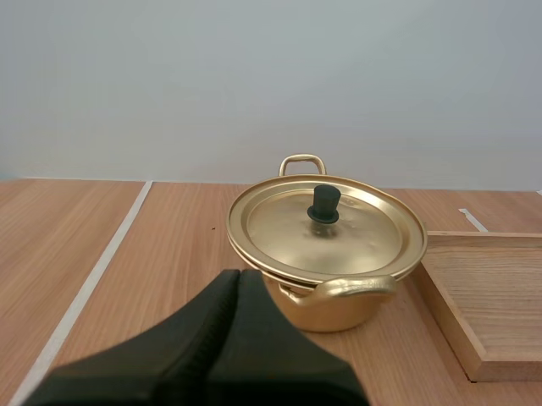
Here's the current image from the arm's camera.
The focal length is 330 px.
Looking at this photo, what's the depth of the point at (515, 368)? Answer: Depth: 23.6cm.
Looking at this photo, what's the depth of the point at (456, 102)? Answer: Depth: 44.4cm.
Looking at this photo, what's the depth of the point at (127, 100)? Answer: Depth: 42.4cm.
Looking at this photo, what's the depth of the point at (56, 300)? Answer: Depth: 28.9cm.
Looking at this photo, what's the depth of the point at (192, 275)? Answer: Depth: 32.5cm.
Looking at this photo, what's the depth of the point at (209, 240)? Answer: Depth: 37.5cm.
